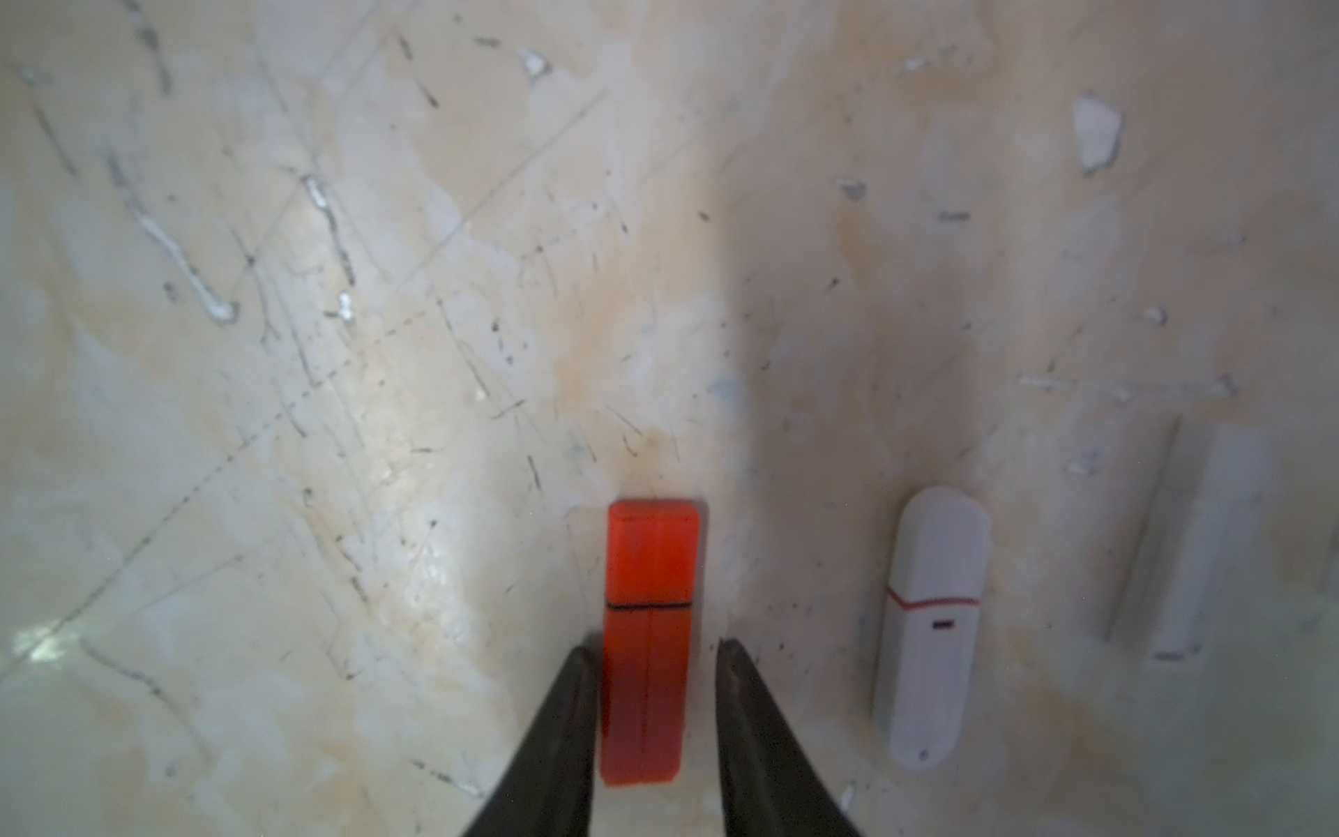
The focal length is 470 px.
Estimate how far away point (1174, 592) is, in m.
0.108
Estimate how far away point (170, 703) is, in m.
0.087
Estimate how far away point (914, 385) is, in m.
0.096
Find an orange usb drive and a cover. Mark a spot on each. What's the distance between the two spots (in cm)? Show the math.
Orange usb drive: pixel (648, 644), depth ≈ 9.1 cm
Cover: pixel (653, 554), depth ≈ 8.8 cm
Gap in the image plane ≈ 1.8 cm
Depth gap = 9.1 - 8.8 = 0.3 cm
Total distance = √(gap in the image plane² + depth gap²) = √(1.8² + 0.3²) = 1.8 cm
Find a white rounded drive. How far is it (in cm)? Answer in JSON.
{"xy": [930, 623], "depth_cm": 9.9}
